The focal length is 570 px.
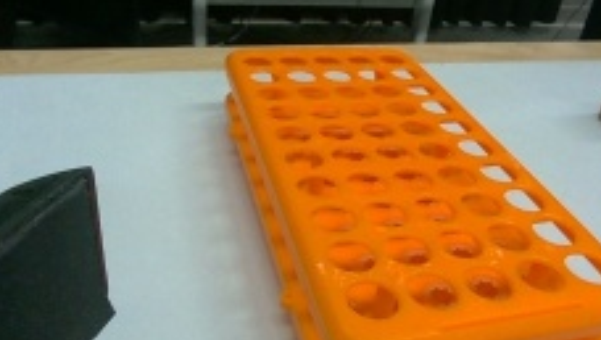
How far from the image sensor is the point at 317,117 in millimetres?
310

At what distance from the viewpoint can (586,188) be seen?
35.7cm

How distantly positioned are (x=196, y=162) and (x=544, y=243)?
0.201 m

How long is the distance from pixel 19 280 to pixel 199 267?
0.203 m

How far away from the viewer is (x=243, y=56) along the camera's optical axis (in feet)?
1.185

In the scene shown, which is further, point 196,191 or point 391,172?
point 196,191

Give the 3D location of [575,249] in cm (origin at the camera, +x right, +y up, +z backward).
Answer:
(11.2, -3.2, -22.6)

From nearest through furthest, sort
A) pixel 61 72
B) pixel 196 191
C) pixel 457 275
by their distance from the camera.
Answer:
1. pixel 457 275
2. pixel 196 191
3. pixel 61 72

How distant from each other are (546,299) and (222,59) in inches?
15.20

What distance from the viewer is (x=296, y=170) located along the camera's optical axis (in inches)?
10.11

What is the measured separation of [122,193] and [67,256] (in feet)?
0.785

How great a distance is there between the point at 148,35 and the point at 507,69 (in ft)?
5.893

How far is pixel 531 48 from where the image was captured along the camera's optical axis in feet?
2.077

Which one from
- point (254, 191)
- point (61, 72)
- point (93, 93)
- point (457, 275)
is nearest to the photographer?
point (457, 275)

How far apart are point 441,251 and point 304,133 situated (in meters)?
0.101

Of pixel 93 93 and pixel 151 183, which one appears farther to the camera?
pixel 93 93

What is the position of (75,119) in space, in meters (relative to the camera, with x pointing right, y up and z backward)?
(-0.143, 0.032, -0.371)

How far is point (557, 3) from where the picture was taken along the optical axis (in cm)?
265.8

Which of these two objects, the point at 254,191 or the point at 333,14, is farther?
the point at 333,14

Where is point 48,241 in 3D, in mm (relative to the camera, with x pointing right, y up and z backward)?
(-33, -9, -76)

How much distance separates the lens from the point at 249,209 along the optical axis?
1.017ft

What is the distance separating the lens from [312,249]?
0.214 meters

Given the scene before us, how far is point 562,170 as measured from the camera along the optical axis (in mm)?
373
